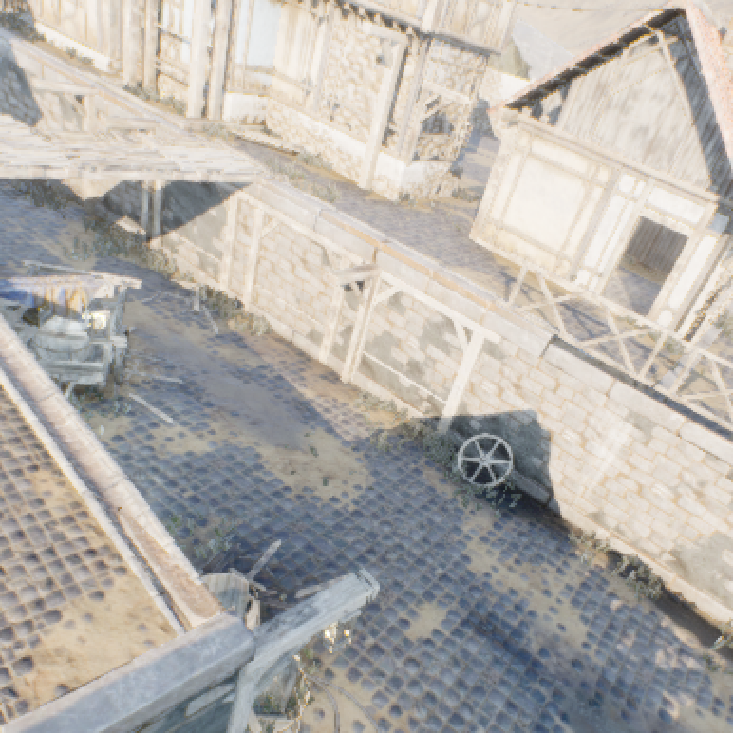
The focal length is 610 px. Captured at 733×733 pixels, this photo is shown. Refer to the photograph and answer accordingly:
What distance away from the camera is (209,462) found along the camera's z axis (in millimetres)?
11300

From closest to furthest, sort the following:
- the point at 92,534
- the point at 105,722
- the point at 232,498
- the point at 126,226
the point at 105,722 < the point at 92,534 < the point at 232,498 < the point at 126,226

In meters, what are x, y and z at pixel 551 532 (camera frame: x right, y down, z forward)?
(3.79, 3.41, 11.78)

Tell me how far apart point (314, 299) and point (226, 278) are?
2890 millimetres

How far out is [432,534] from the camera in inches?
432

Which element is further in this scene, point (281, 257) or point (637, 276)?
point (637, 276)

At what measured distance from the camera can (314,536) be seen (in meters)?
10.3

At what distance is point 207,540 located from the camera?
31.1 feet

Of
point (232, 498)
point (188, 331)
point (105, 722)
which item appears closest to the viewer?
point (105, 722)

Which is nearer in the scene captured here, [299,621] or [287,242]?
[299,621]

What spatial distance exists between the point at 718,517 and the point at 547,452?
11.2 feet

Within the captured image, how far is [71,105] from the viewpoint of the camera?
18.9 meters

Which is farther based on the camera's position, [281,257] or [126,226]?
[126,226]

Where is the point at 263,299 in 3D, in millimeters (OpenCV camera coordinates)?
(-2560, -1630, 16205)

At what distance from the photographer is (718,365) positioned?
42.7ft

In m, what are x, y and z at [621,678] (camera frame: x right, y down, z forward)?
(4.15, 5.09, 9.02)

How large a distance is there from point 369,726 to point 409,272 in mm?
8693

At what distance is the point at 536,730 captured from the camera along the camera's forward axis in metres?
7.97

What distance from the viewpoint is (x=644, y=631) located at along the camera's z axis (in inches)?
394

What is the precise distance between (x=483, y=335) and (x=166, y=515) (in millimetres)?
6785

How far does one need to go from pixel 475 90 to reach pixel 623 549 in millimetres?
13447

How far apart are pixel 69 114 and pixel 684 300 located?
684 inches

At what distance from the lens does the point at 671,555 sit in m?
11.0
